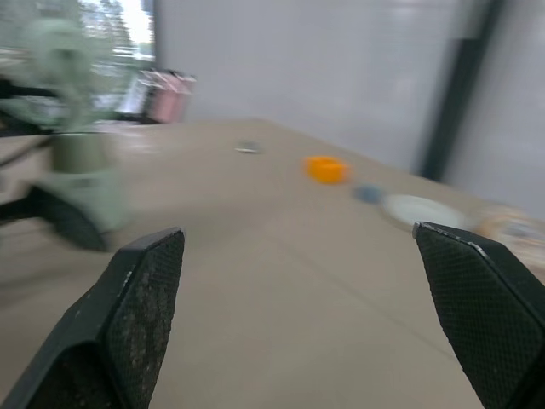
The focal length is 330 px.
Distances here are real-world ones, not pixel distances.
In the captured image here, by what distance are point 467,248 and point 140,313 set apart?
72 millimetres

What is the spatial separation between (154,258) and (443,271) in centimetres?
7.1

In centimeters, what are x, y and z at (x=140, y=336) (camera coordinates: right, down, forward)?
(-2.6, 2.7, 6.8)

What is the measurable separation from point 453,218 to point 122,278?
56.3 centimetres

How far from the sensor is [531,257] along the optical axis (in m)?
0.355

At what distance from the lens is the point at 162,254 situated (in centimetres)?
8.2

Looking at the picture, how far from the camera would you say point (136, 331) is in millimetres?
66

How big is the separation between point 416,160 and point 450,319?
0.791 metres

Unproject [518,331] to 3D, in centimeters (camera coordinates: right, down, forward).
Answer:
(4.6, 2.3, 6.1)

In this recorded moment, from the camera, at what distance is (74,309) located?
0.199ft

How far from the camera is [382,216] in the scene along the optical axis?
0.467 meters

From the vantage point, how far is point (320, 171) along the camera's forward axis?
1.806 ft

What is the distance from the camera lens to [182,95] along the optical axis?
1008 mm

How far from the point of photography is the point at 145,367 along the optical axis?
0.069 m

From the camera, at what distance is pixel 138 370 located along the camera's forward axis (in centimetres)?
6.6

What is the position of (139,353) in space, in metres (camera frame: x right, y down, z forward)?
(-0.026, 0.030, 0.067)

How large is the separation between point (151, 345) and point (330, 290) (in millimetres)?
254

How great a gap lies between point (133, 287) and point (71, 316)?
11mm
